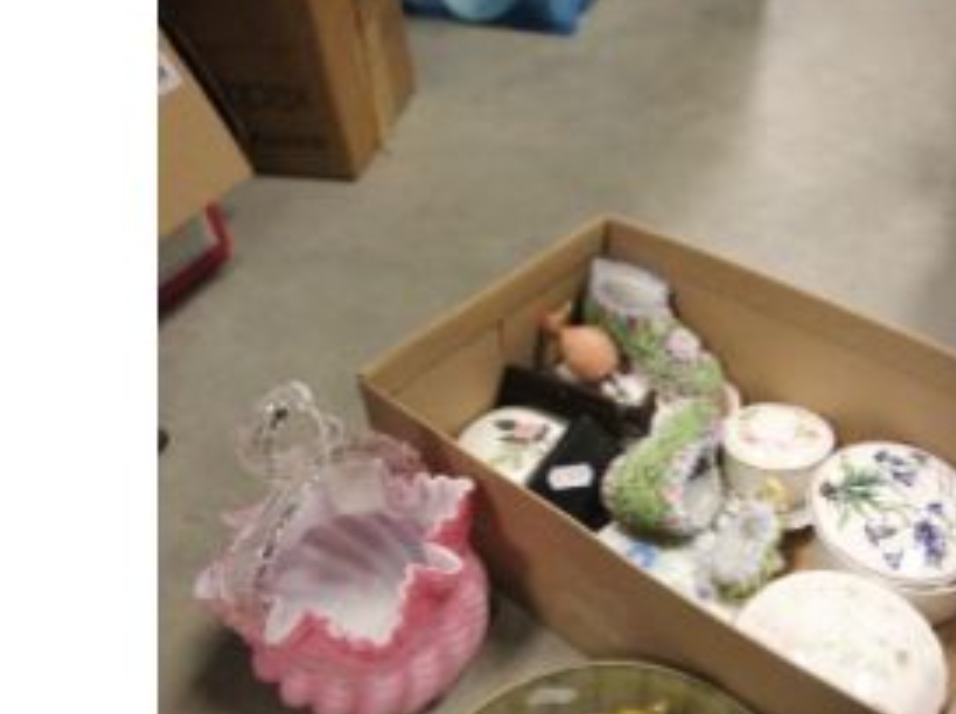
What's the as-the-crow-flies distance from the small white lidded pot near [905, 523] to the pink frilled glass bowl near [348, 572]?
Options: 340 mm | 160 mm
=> 340 mm
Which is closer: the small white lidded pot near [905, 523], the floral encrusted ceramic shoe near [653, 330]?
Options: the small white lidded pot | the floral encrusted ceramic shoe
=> the small white lidded pot
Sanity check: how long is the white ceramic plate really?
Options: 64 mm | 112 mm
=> 112 mm
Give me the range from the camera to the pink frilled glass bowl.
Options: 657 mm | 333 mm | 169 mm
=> 657 mm
